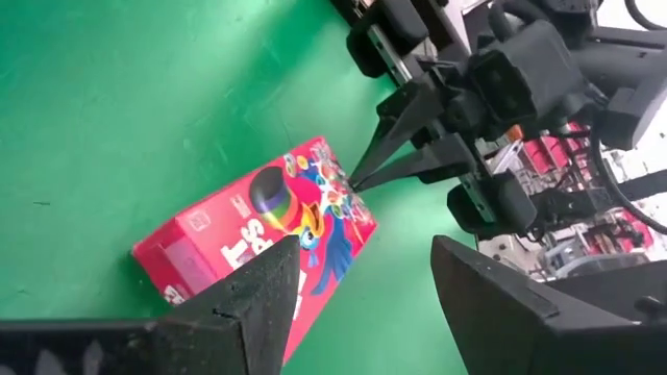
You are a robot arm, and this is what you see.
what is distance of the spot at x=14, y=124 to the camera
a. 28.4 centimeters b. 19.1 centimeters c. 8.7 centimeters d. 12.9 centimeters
d

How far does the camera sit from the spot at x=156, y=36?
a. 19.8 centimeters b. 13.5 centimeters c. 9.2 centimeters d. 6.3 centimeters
a

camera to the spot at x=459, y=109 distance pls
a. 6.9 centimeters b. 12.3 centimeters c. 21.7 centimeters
c

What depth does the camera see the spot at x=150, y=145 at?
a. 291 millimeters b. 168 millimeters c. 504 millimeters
b

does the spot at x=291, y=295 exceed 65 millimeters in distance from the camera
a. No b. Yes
b

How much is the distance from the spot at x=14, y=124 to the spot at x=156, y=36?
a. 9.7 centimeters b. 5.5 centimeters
a

